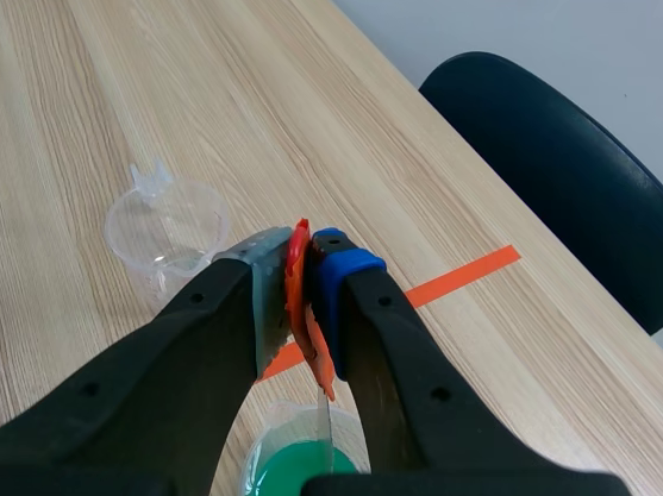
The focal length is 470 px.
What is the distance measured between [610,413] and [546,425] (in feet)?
0.221

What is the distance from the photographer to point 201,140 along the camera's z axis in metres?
0.542

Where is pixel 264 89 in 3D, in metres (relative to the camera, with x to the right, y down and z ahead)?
(-0.087, -0.209, 0.611)

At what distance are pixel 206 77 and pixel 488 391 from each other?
1.654 ft

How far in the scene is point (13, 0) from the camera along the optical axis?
0.643 meters

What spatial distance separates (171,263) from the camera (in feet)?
1.456

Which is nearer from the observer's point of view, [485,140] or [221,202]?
[221,202]

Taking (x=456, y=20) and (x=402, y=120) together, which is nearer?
(x=402, y=120)

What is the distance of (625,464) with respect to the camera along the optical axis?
39.2 centimetres

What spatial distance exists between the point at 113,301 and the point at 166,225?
9.2cm

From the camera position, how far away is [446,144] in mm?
601

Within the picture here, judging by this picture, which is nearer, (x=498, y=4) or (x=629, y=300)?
(x=629, y=300)

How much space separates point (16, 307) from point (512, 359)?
44.1 cm

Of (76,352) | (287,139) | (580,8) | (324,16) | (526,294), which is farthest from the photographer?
(580,8)

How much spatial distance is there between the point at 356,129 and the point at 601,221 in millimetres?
315

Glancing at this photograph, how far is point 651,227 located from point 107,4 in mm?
774

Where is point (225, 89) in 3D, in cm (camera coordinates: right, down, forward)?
(-13.6, -20.4, 59.9)

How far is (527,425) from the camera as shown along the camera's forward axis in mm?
401

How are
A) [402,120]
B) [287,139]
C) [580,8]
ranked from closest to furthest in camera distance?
[287,139] → [402,120] → [580,8]

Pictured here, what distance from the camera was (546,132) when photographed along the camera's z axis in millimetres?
570

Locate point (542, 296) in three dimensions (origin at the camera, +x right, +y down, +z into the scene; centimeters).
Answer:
(22.2, 5.1, 48.2)

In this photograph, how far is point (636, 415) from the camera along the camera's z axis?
0.419m

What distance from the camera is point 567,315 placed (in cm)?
47.2
